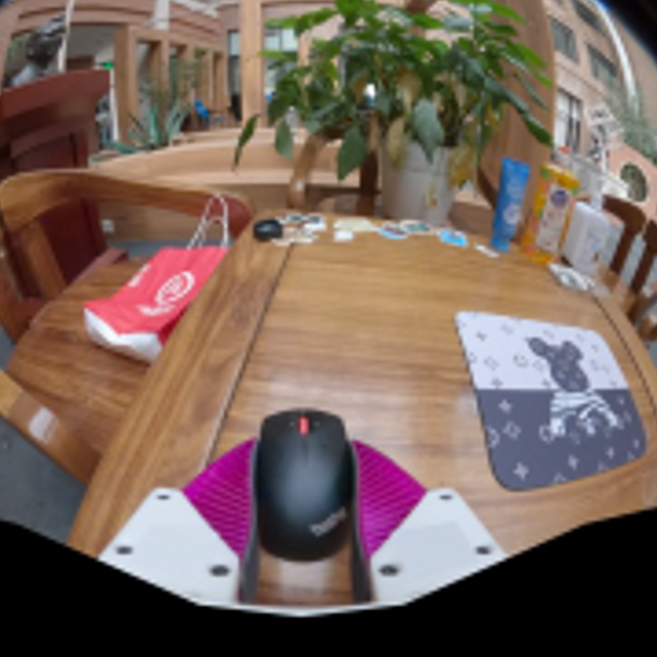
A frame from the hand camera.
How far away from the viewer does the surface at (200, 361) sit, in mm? 260 mm
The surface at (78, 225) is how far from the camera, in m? 1.11 m
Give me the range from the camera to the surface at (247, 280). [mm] 358 mm
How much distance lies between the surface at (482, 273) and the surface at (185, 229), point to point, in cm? 162 cm
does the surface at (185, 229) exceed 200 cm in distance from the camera Nope
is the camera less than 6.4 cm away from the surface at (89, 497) Nope
